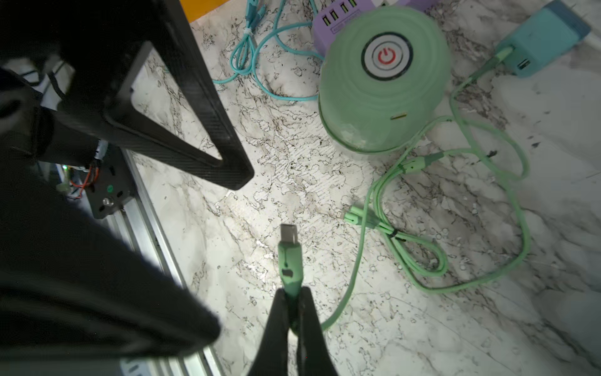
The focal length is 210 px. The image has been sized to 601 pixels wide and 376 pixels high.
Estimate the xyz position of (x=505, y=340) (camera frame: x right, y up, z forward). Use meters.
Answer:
(0.194, -0.135, 0.192)

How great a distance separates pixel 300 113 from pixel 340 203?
4.40 inches

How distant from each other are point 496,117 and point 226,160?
268 mm

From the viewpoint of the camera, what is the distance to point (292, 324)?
0.267ft

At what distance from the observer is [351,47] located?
0.135 m

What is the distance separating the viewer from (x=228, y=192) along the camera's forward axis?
26.7 centimetres

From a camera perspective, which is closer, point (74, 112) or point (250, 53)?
point (74, 112)

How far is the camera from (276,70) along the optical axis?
27.0 cm

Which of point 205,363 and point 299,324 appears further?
point 205,363

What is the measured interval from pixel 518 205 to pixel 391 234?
0.386ft

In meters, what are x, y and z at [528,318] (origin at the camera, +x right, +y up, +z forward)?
(0.213, -0.114, 0.190)

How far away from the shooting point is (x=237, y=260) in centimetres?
25.4

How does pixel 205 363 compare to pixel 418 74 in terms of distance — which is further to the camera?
pixel 205 363

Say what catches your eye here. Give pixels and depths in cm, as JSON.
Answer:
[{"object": "marble desk", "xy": [293, 182], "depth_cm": 25.0}, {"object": "mint green grinder", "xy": [383, 81], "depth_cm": 12.8}, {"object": "green plug", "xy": [290, 257], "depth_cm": 8.1}]

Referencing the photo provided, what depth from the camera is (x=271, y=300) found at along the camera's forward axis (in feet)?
0.789

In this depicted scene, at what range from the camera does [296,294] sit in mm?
84

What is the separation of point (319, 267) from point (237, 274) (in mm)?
98

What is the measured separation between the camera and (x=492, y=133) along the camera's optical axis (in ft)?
0.693
